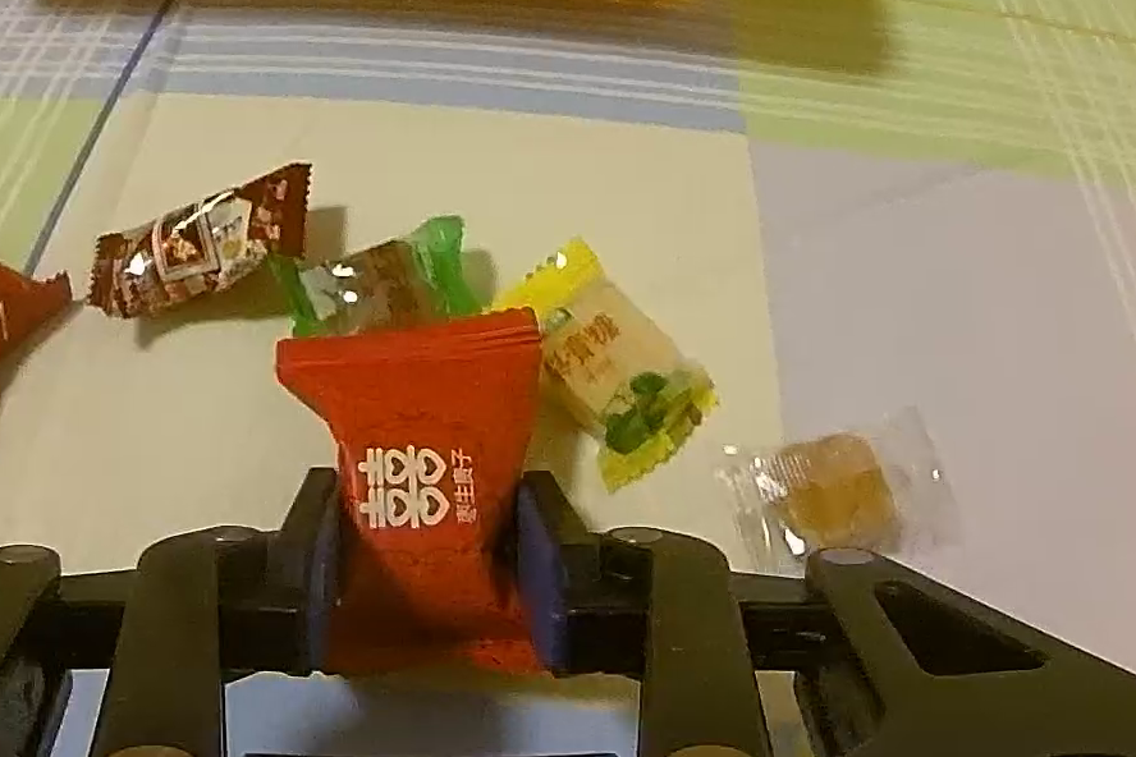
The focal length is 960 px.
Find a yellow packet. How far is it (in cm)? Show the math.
Pixel: (615, 377)
Opposite edges: (555, 255), (671, 457)
Span in pixels = √((671 − 555)² + (457 − 255)²) = 233 px
True span ≈ 4.6 cm
Distance = focal length × true span ÷ span in pixels = 960 × 4.6 ÷ 233 = 19.0 cm
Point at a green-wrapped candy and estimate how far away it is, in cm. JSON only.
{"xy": [378, 276], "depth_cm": 19.1}
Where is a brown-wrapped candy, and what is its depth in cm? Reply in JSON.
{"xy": [202, 255], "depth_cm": 19.7}
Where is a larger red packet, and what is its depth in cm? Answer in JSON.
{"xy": [417, 478], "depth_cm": 13.2}
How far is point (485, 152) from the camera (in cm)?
23.4
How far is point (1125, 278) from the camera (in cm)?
19.6
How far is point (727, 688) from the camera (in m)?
0.067
